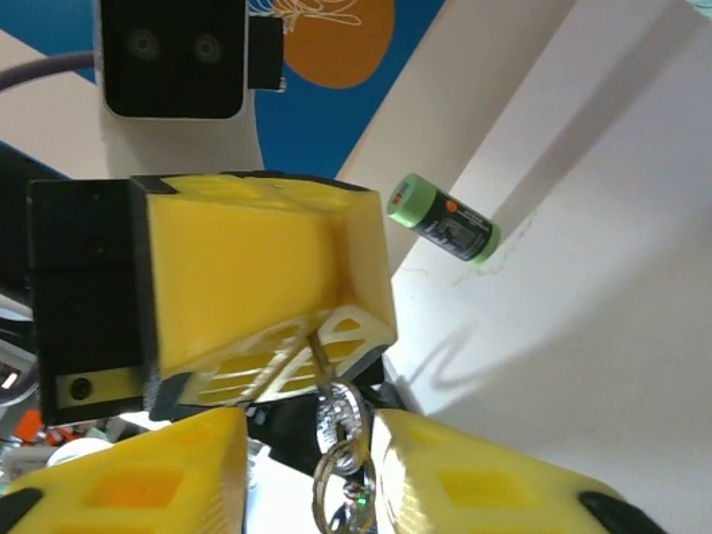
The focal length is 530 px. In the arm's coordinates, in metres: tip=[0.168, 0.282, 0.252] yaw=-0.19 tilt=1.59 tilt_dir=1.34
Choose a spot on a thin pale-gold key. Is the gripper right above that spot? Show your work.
Thin pale-gold key: pixel (320, 356)
Spot straight below the gripper: (311, 433)
Gap right in the image ≈ 0.009 m
Gap up in the image ≈ 0.011 m
Image right, in the arm's axes = (cos(yaw), sin(yaw)) = (cos(-0.19), sin(-0.19)) = (0.982, -0.189)
Image up, in the arm's axes = (-sin(yaw), cos(yaw)) = (0.189, 0.982)
Move = gap right × image right + gap up × image up = 0.009 × (0.982, -0.189) + 0.011 × (0.189, 0.982) = (0.011, 0.009) m
Target = tip + move = (0.168, 0.282) + (0.011, 0.009) = (0.179, 0.291) m
Length of the move = √(0.011² + 0.009²) = 0.014 m
Lined up (within 0.02 m)? 0.014 < 0.02, so yes
